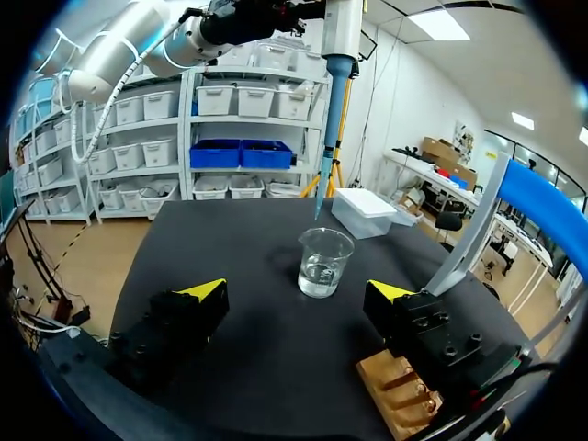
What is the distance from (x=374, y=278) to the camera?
0.983 feet

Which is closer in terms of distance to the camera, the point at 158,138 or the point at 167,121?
the point at 167,121

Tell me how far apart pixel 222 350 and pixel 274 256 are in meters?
0.182

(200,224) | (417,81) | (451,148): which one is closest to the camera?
(200,224)

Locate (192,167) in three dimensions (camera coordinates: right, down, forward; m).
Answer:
(-0.853, -0.379, 1.368)

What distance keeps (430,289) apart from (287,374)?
0.835 feet

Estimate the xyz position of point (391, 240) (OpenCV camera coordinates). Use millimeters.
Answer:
(217, 59, 410)

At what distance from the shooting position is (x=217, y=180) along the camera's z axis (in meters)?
1.680

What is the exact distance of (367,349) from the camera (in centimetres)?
18.4

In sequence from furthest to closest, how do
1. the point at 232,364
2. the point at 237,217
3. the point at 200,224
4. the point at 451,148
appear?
the point at 451,148
the point at 237,217
the point at 200,224
the point at 232,364

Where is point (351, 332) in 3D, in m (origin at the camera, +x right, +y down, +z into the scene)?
(0.068, 0.150, 0.208)

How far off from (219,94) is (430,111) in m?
3.230

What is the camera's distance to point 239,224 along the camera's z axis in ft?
1.291

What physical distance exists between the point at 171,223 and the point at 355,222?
0.398 m

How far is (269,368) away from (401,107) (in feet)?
10.284

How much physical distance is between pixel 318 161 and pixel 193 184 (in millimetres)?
1155

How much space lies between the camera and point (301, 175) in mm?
2193

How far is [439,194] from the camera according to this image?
8.072 ft

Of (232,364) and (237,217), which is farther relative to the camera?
(237,217)

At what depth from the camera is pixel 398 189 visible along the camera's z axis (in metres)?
2.837

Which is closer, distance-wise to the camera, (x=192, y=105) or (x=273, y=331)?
(x=273, y=331)

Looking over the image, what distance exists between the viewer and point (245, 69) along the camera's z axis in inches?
44.54

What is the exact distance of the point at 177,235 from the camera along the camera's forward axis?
0.325 m
